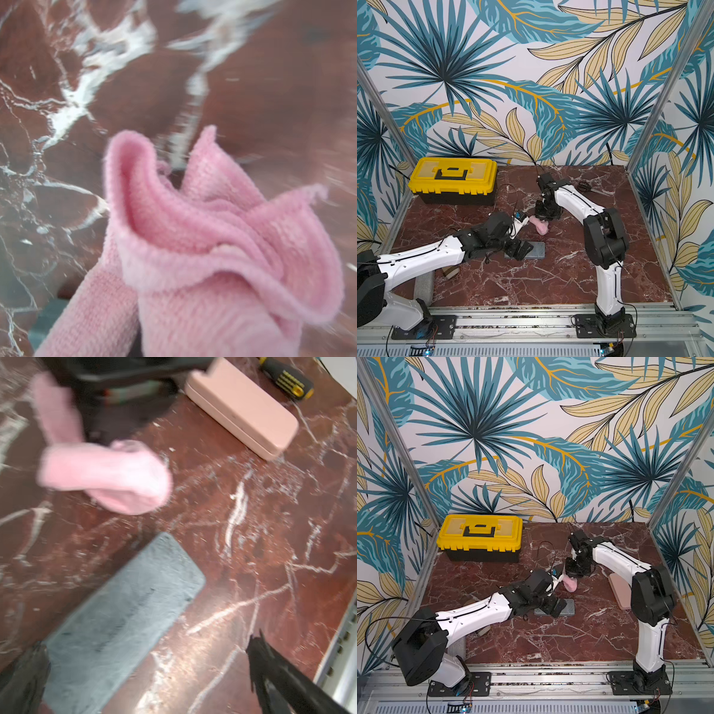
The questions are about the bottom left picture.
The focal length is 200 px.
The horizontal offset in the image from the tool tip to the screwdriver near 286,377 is 9 in right.
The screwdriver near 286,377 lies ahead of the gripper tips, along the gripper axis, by 13 in.
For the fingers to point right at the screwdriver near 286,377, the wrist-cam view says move up.
